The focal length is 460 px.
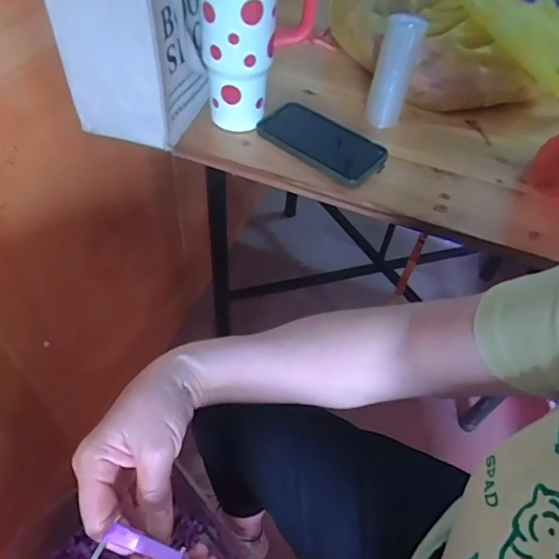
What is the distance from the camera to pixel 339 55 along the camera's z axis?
76.8 cm

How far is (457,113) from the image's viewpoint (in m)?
0.678

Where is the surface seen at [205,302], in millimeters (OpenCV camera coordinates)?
(-209, 66, 1305)

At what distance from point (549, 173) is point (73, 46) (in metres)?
0.579

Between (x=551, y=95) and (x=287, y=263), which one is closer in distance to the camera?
(x=551, y=95)

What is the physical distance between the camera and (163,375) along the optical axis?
1.112 ft

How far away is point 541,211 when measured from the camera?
1.801 ft

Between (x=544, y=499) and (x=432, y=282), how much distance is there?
4.217ft

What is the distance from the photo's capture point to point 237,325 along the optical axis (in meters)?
1.220

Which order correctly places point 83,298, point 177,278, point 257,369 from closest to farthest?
point 257,369, point 83,298, point 177,278

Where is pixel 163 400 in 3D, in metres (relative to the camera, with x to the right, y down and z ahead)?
(-0.081, 0.085, 0.325)

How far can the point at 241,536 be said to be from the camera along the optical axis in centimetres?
87.3

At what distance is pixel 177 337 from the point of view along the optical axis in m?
1.267

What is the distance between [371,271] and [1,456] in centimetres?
91.6

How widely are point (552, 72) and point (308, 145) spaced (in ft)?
1.323

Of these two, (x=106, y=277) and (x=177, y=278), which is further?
(x=177, y=278)

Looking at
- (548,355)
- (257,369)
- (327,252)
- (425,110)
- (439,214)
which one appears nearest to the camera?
(548,355)

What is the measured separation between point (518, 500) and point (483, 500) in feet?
0.091

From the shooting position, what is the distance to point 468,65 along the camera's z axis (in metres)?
0.612

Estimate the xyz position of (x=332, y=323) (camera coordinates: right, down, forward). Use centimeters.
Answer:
(4.5, 3.7, 39.5)

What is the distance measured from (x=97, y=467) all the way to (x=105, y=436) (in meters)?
0.019

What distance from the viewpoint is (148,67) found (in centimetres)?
49.6

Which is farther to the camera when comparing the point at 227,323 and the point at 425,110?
the point at 227,323
